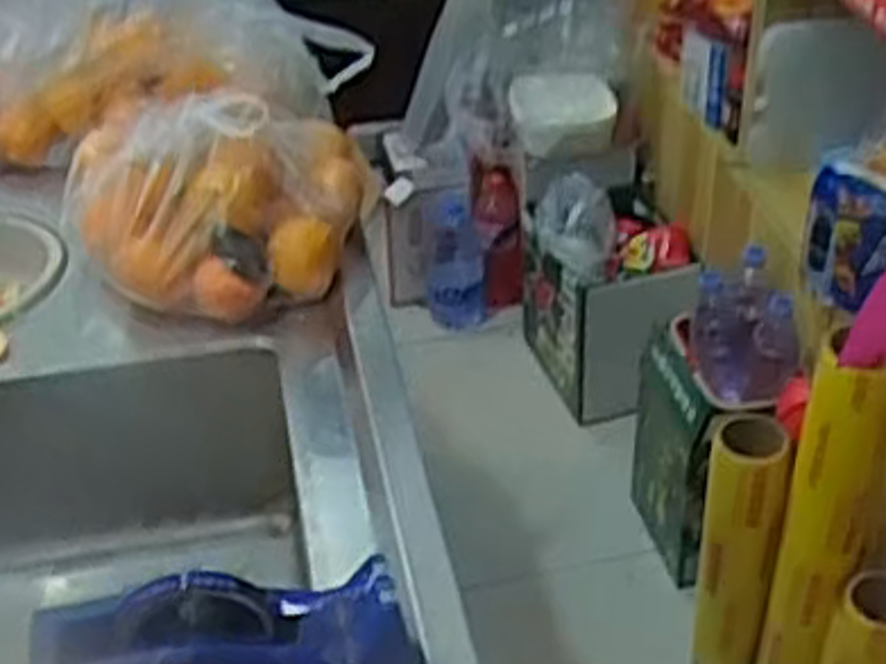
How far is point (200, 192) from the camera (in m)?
1.030
